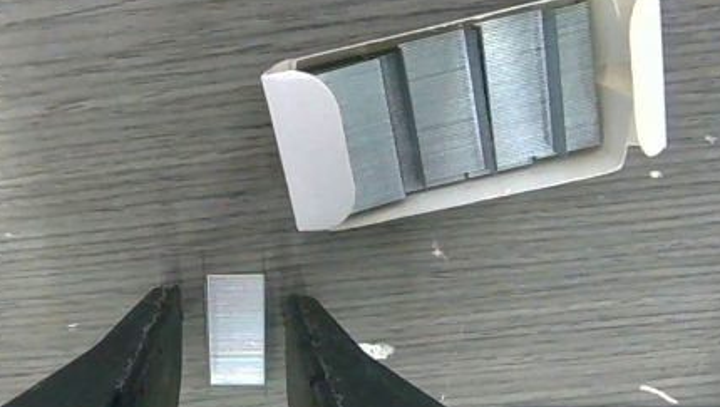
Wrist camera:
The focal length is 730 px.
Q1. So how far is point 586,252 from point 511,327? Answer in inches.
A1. 0.9 in

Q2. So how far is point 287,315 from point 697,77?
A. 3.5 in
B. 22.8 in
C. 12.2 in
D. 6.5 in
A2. A

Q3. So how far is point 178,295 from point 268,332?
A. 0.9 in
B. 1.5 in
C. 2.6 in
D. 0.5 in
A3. A

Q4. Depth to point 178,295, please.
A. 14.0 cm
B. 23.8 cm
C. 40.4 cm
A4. A

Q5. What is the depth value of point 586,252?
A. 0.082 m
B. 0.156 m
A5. B

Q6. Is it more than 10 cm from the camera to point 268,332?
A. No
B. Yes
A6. B

